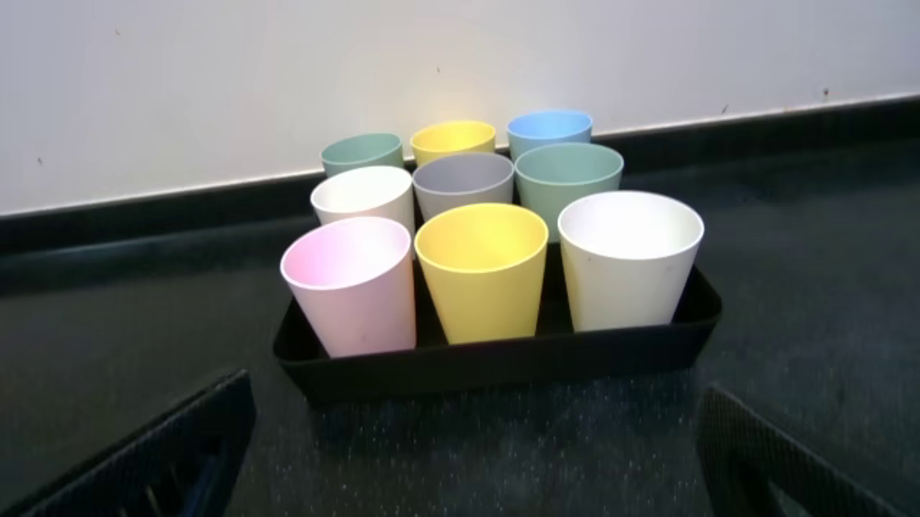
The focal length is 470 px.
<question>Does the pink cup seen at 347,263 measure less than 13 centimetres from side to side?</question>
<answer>Yes.</answer>
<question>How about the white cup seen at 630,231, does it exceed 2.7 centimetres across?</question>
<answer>Yes.</answer>
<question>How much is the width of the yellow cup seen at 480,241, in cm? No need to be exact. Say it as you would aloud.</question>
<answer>Six centimetres.</answer>
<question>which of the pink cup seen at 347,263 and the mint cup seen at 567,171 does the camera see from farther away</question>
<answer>The mint cup.</answer>
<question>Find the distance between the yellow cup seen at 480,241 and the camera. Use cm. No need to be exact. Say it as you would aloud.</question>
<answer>Thirty centimetres.</answer>
